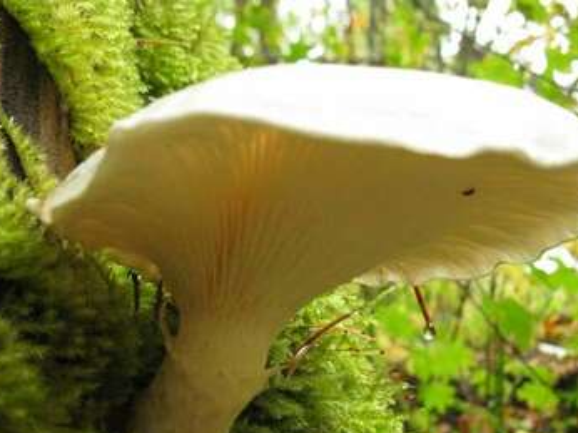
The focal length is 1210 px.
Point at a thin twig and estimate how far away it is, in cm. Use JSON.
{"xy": [313, 341], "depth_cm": 25.5}
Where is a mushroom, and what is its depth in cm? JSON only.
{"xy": [318, 209], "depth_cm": 19.9}
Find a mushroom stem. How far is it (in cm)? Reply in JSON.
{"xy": [199, 392], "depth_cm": 21.5}
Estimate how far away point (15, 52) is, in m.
0.23
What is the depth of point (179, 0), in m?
0.31
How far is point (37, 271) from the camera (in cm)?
20.8
